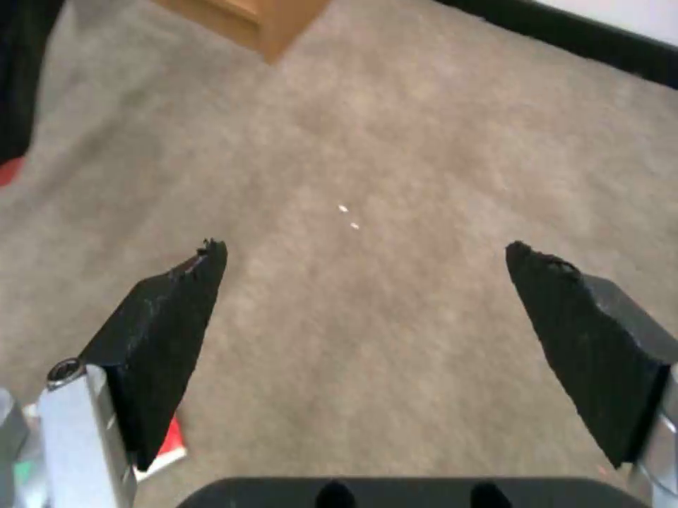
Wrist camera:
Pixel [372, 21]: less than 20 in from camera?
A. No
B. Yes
A
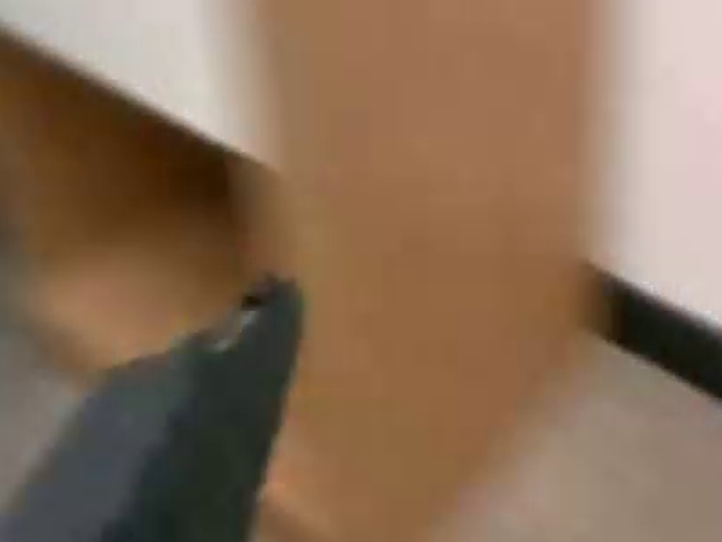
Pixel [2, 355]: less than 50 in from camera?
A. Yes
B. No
A
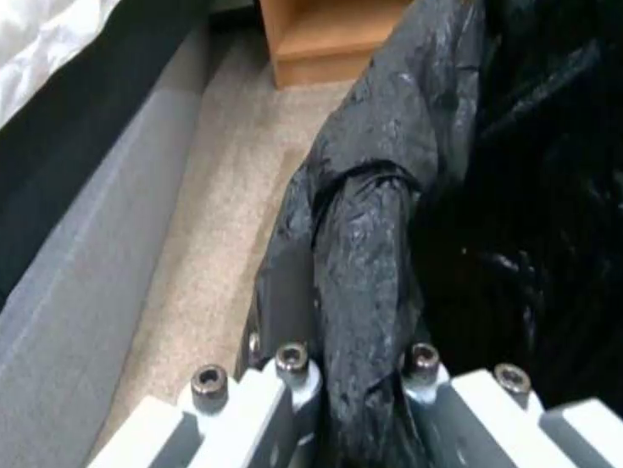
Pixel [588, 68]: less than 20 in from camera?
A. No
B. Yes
B
